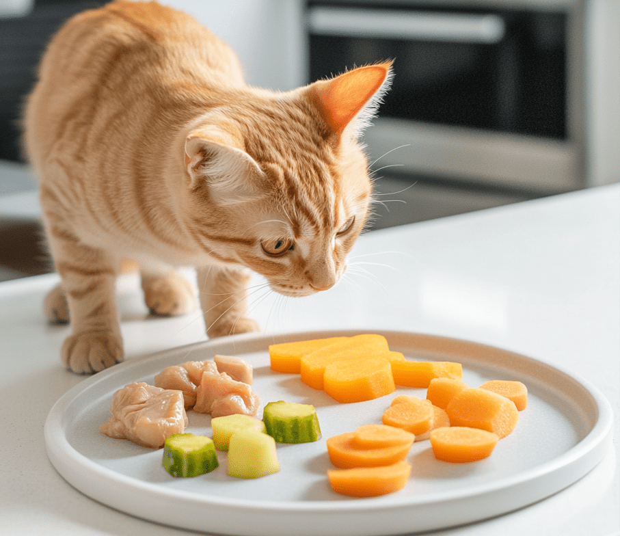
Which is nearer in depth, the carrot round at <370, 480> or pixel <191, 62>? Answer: carrot round at <370, 480>
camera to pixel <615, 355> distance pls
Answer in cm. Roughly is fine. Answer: 67
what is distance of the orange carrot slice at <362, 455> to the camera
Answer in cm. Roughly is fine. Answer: 52
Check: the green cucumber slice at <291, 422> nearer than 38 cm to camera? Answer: no
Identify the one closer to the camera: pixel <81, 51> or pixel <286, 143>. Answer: pixel <286, 143>
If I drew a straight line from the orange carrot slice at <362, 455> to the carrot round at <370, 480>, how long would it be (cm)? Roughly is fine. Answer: 2
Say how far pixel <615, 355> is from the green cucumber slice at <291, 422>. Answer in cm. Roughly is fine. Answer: 21
